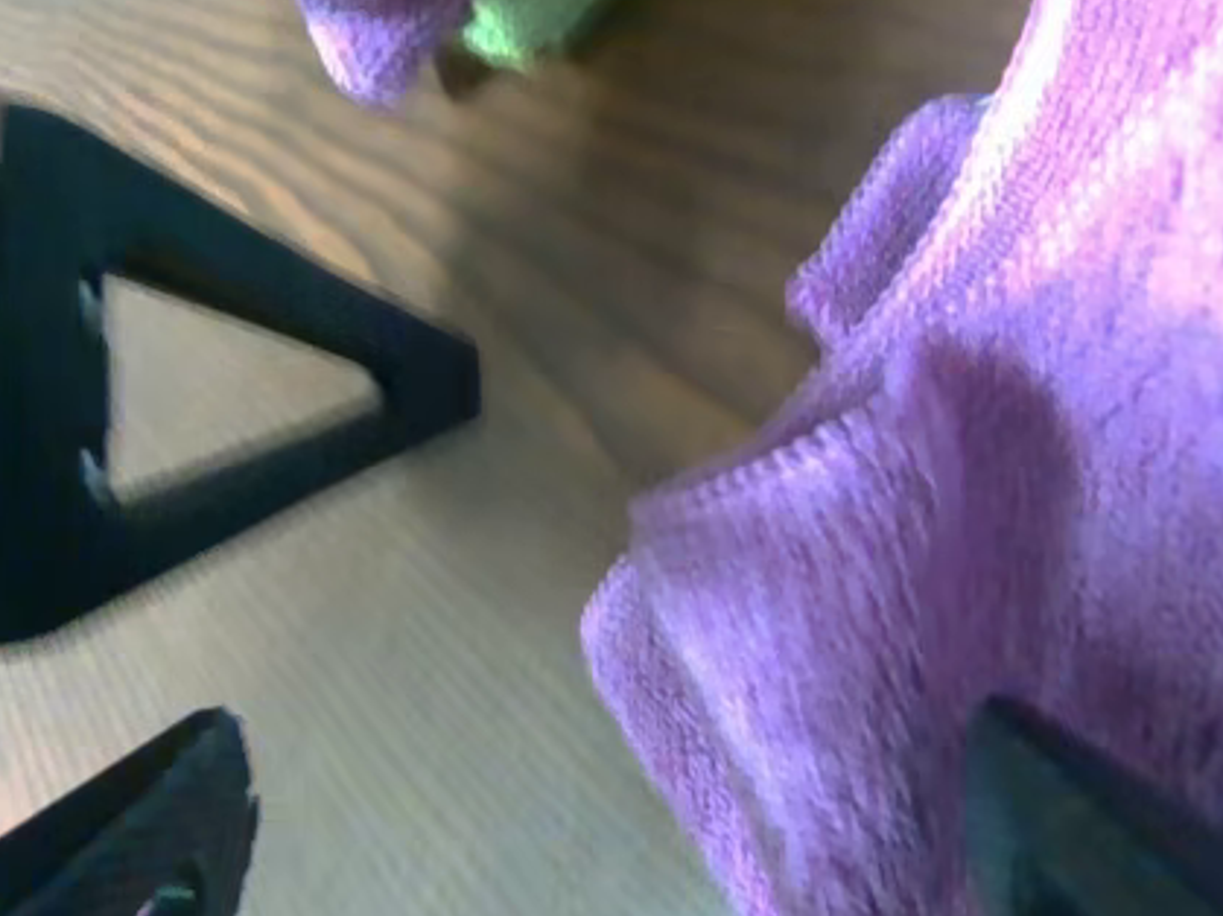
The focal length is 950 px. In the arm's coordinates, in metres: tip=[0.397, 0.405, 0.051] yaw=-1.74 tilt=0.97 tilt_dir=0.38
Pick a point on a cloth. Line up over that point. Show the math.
Cloth: pixel (1122, 494)
Spot straight below the gripper: (825, 774)
Gap right in the image ≈ 0.045 m
Gap up in the image ≈ 0.034 m
Image right, in the arm's axes = (cos(yaw), sin(yaw)) = (cos(-1.74), sin(-1.74)) = (-0.168, -0.986)
Image up, in the arm's axes = (-sin(yaw), cos(yaw)) = (0.986, -0.168)
Move = gap right × image right + gap up × image up = 0.045 × (-0.168, -0.986) + 0.034 × (0.986, -0.168) = (0.026, -0.050) m
Target = tip + move = (0.397, 0.405) + (0.026, -0.050) = (0.423, 0.355) m
Distance to move = √(0.026² + (-0.050)²) = 0.056 m
Lined up already (within 0.02 m)? 0.056 ≥ 0.02, so no
